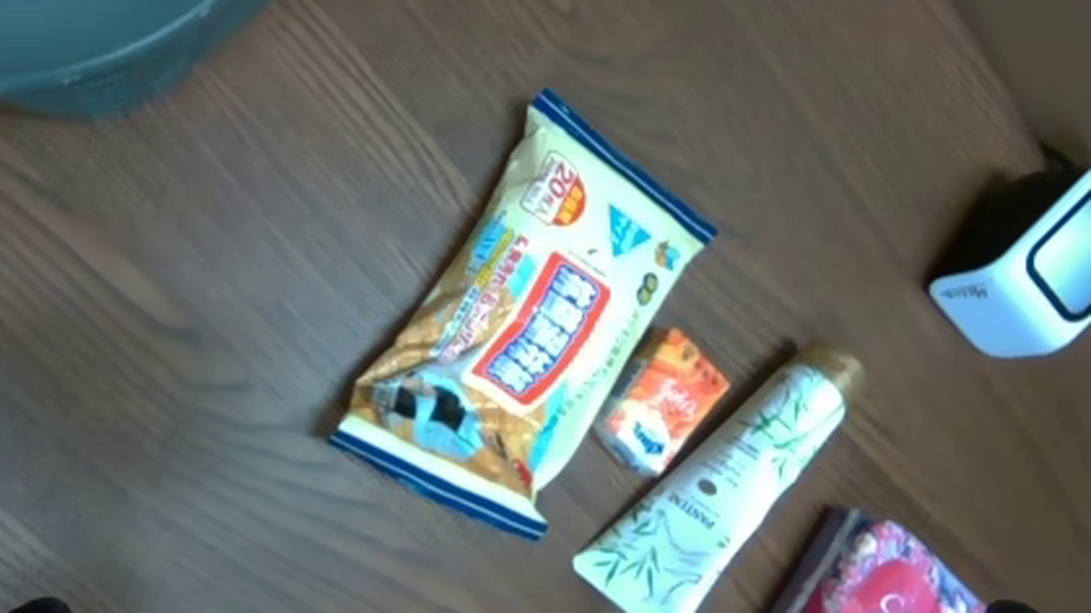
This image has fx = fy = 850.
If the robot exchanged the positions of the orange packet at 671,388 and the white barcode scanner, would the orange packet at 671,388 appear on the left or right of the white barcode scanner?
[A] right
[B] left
[A]
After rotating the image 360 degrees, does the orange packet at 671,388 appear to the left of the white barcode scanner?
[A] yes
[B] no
[A]
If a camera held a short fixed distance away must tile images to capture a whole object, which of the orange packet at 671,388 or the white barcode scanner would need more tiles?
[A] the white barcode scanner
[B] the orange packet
[A]
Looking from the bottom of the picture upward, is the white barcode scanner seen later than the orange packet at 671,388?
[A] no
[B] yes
[B]
